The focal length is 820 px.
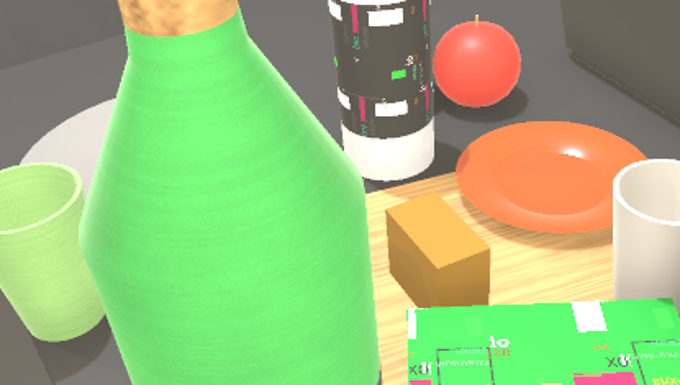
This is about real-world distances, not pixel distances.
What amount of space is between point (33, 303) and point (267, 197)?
0.353 metres

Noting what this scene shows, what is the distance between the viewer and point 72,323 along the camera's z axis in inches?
21.32

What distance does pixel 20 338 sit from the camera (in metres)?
1.477

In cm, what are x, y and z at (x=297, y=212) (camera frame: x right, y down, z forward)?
(-1.2, 0.6, 22.7)

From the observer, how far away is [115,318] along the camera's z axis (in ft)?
0.803

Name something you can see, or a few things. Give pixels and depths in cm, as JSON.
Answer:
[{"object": "cup", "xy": [652, 243], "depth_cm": 46.8}, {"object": "bottle", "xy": [243, 302], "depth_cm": 22.4}, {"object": "plate", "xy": [546, 176], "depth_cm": 64.2}]

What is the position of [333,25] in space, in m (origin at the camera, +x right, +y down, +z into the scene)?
(-0.004, -0.123, 0.613)

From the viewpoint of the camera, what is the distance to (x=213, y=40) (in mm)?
212

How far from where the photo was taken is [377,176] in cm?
66.3

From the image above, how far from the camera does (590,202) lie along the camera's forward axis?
610 mm

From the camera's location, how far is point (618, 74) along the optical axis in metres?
0.748

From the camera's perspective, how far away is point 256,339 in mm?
233
